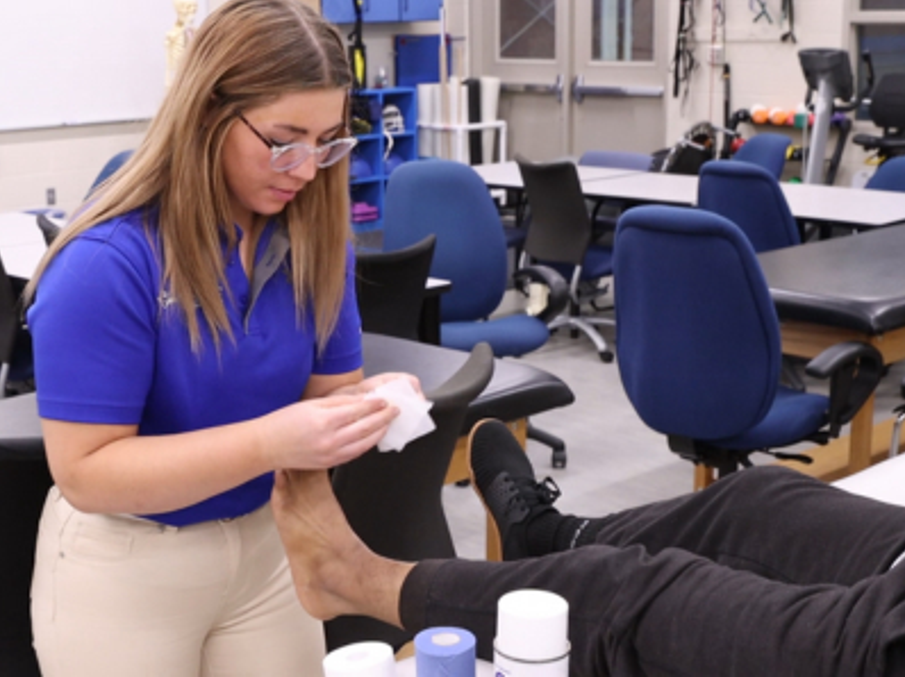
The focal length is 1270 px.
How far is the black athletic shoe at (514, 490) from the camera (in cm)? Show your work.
Edge pixels: (495, 419), (522, 557)
Actual size parallel to the image plane ≈ 21.8 cm
Size in the image = √((522 − 495)² + (557 − 419)²) = 141 px
Depth = focal length × actual size ÷ size in the image = 1270 × 21.8 ÷ 141 = 196.4 cm
